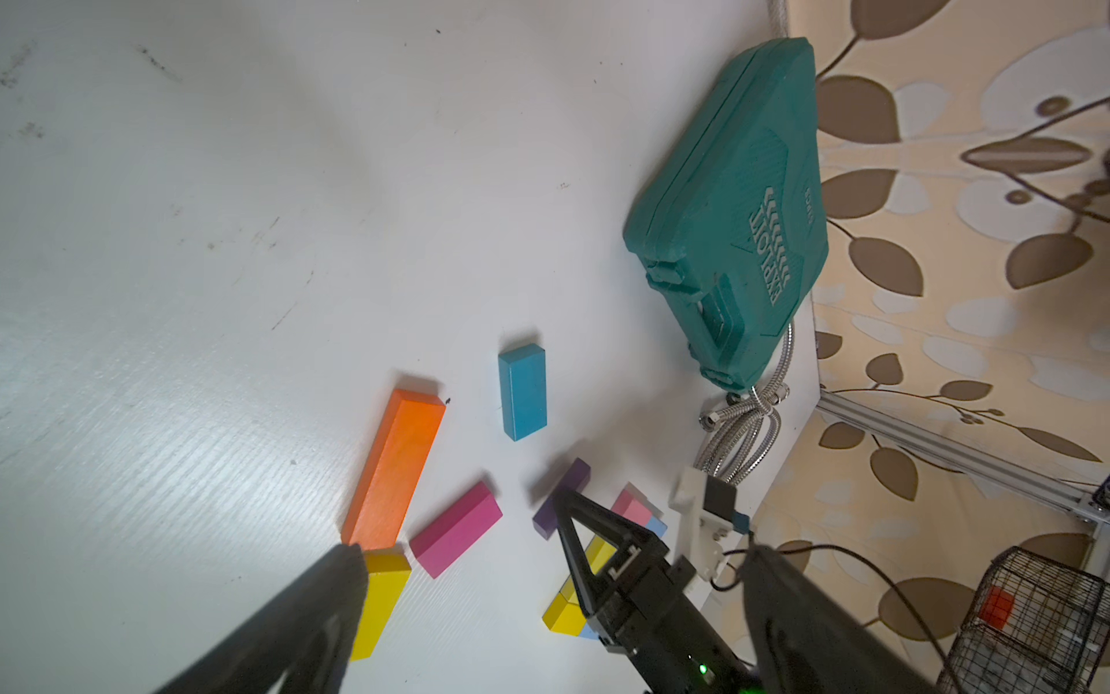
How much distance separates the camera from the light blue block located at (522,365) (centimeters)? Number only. 25.6
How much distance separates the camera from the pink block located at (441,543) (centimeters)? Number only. 25.9
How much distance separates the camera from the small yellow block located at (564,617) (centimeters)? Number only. 39.2
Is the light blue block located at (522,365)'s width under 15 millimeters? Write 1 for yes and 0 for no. 0
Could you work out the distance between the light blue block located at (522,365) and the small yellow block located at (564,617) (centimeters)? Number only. 28.3
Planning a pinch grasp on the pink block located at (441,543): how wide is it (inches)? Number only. 1.2
